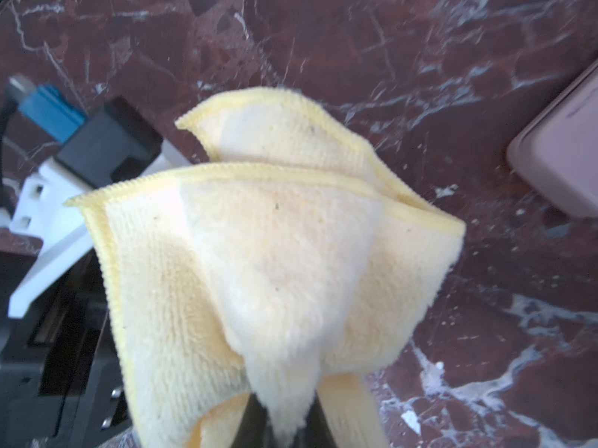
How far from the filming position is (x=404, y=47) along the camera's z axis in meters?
0.213

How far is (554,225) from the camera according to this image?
19.3cm

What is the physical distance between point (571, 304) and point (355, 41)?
9.56 inches

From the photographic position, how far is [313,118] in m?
0.094

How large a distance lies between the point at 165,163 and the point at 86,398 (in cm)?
9.8

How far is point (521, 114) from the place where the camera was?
201 millimetres

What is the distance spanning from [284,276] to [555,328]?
0.730 feet

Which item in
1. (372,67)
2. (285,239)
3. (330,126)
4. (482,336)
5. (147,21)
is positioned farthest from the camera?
(147,21)

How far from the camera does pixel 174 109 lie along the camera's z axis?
0.760 feet

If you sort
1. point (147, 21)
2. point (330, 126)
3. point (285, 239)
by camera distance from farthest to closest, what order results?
point (147, 21), point (330, 126), point (285, 239)

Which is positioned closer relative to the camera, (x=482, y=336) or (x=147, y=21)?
(x=482, y=336)

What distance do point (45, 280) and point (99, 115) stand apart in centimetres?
7.1

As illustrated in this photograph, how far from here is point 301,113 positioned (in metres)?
0.093

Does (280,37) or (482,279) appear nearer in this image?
(482,279)

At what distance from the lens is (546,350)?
18.7 cm

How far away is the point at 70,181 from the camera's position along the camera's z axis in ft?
0.310

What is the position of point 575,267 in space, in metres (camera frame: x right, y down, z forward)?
(0.192, 0.029, 0.190)

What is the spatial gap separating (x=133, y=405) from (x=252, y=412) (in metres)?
0.044

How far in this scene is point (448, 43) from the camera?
8.27 inches

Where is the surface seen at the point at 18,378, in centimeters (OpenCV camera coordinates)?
(-10.6, 5.4, 8.7)

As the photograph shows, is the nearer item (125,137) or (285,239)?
(285,239)

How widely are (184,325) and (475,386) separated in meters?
0.213

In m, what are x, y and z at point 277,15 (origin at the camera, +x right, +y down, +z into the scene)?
(-0.020, -0.175, 0.227)
